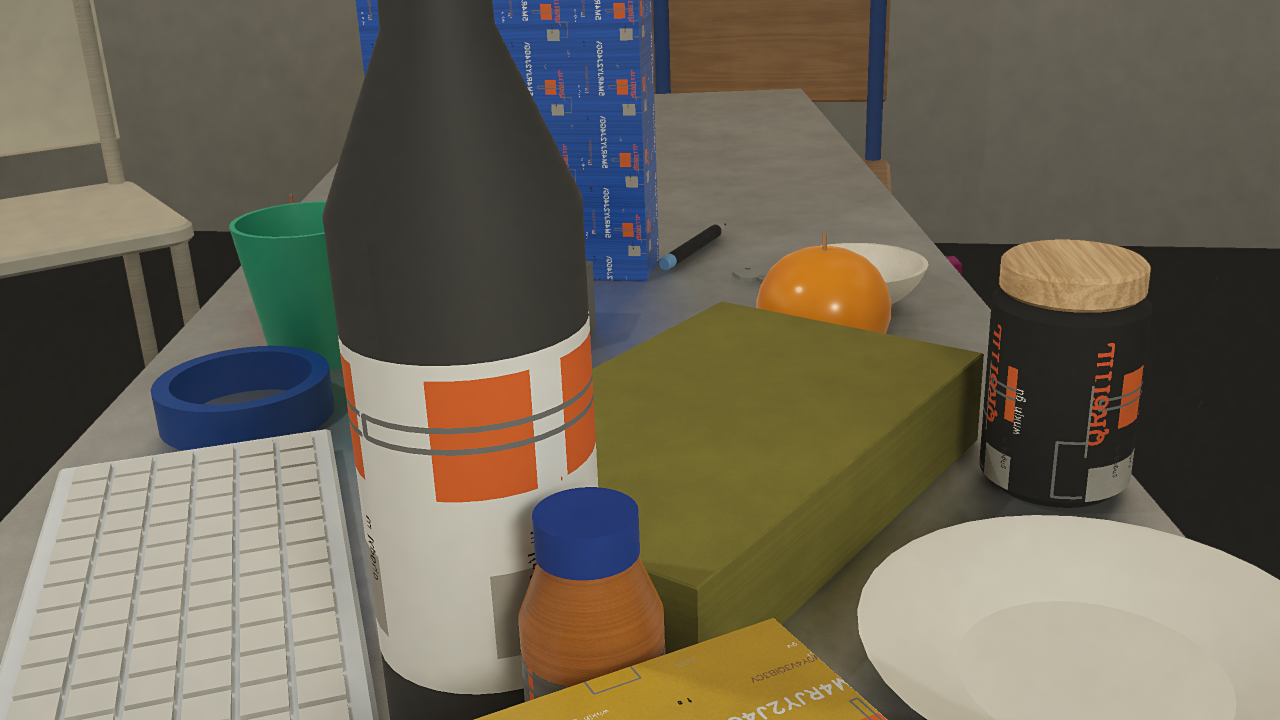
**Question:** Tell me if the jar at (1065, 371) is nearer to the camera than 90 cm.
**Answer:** yep

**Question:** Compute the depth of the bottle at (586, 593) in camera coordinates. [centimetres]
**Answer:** 33.8 cm

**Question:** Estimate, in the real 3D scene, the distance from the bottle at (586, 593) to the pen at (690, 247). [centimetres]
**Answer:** 61.3 cm

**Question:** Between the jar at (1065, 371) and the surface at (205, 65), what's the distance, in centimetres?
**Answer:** 337.2 cm

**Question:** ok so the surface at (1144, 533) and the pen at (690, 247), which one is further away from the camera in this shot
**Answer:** the pen at (690, 247)

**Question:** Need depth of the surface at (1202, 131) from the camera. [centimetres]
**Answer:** 307.5 cm

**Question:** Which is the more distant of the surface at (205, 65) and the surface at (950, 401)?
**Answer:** the surface at (205, 65)

